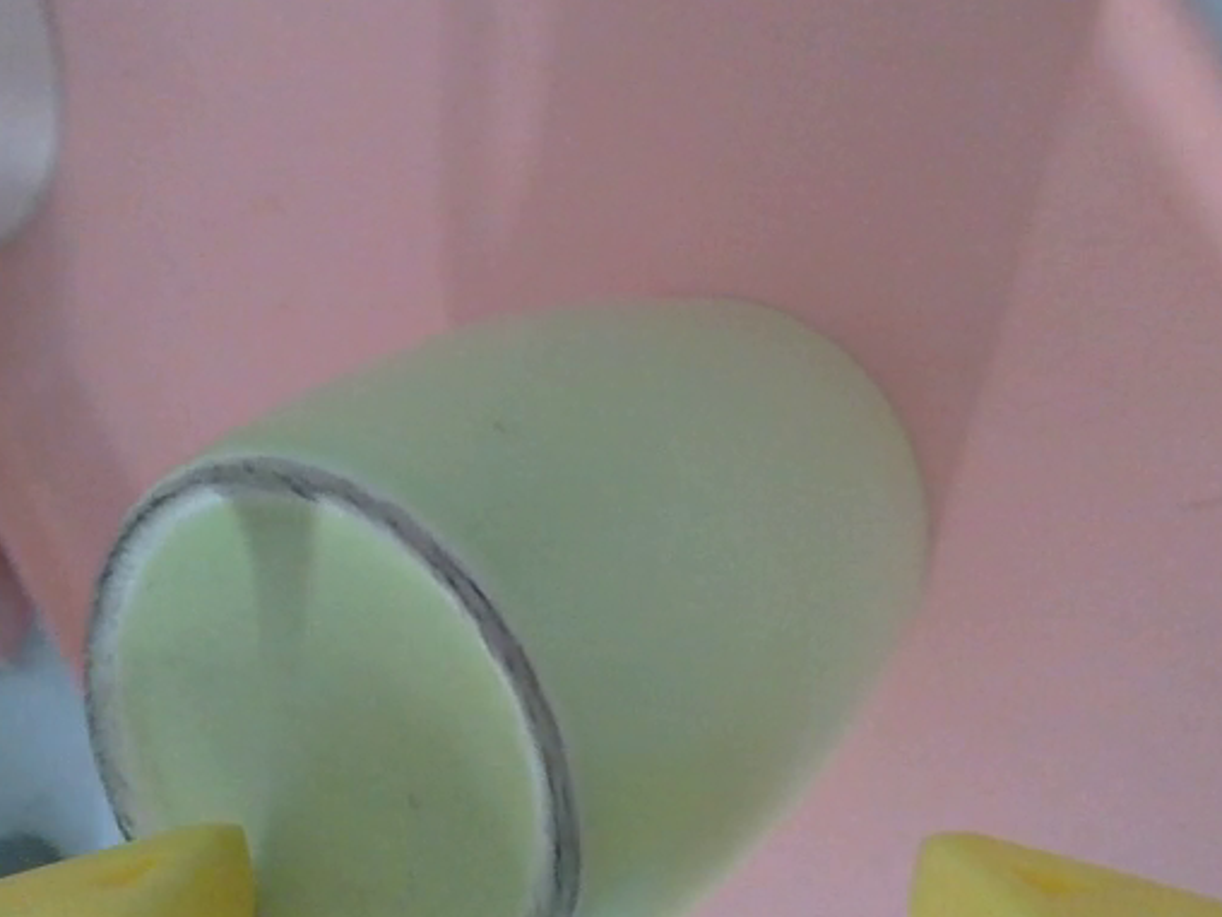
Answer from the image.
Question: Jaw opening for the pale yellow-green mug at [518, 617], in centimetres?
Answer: 6.5 cm.

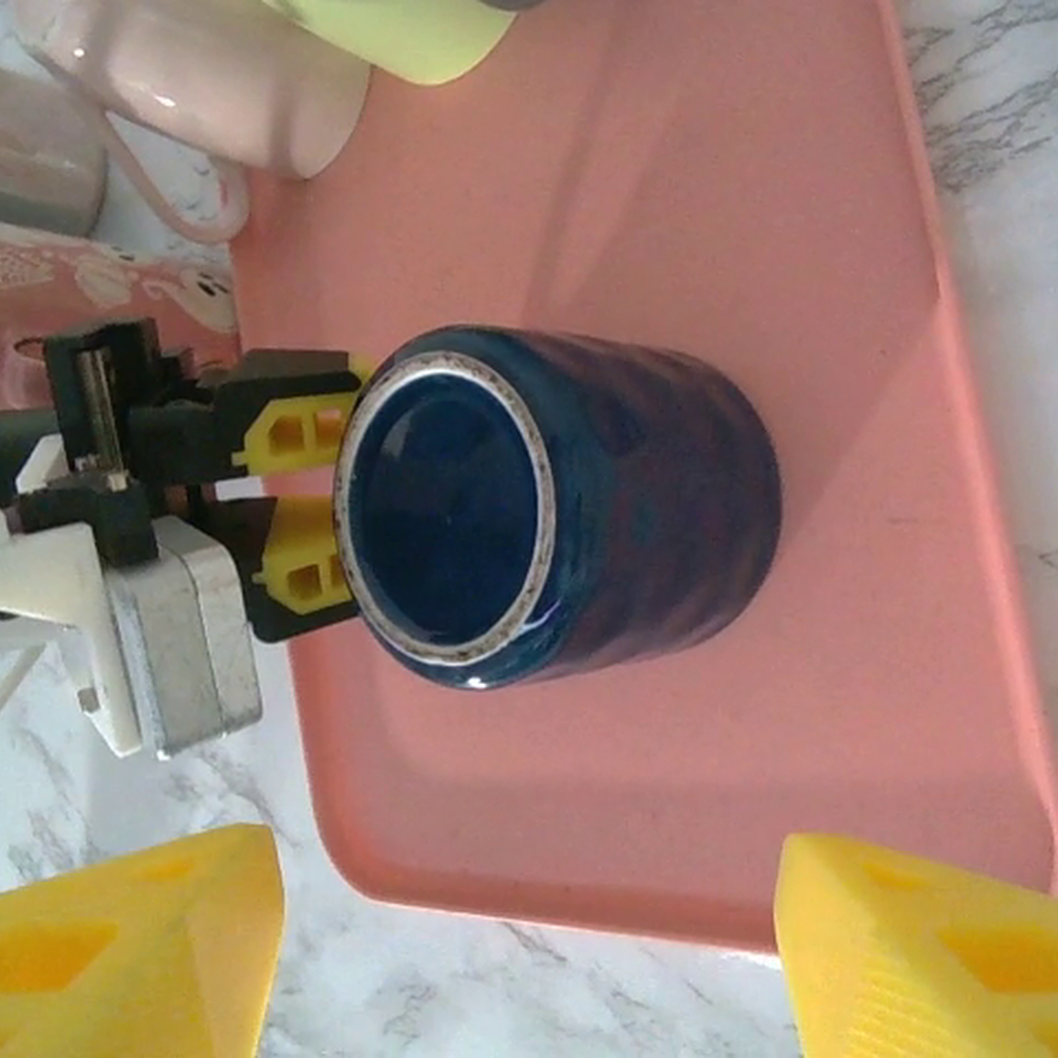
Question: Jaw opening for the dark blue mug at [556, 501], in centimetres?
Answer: 7.4 cm.

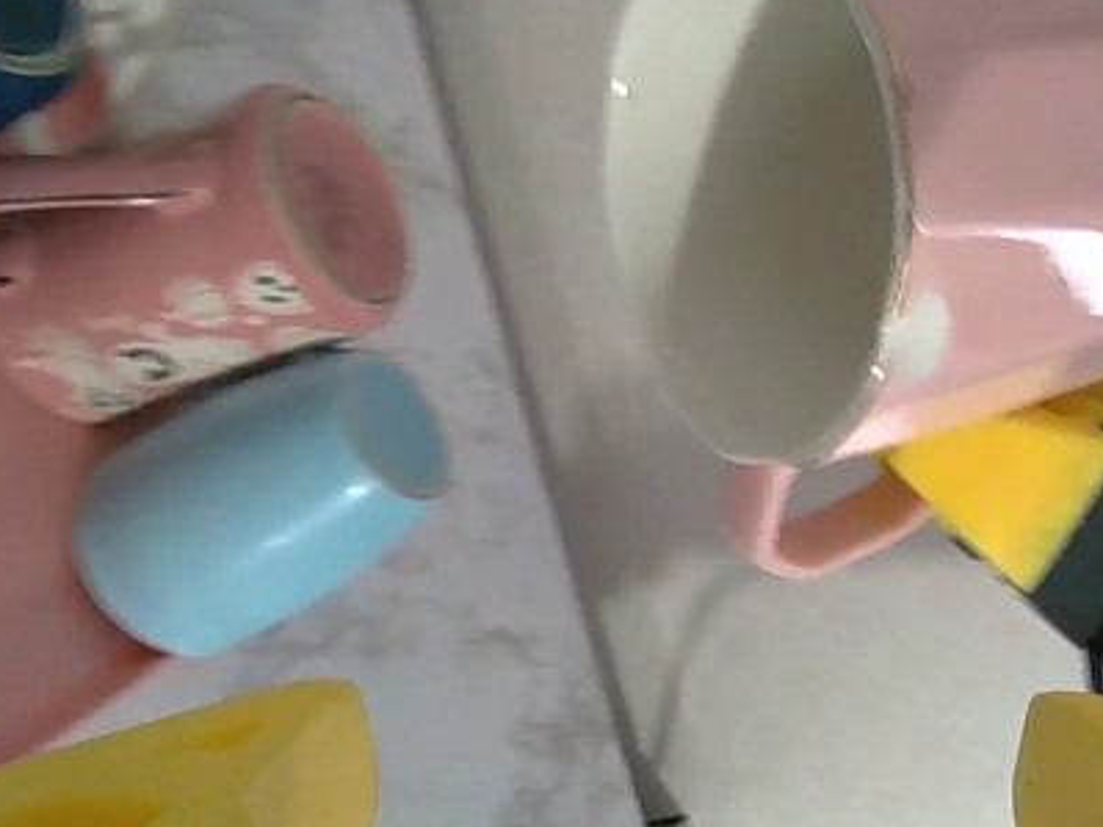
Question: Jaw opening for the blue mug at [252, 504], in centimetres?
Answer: 7.7 cm.

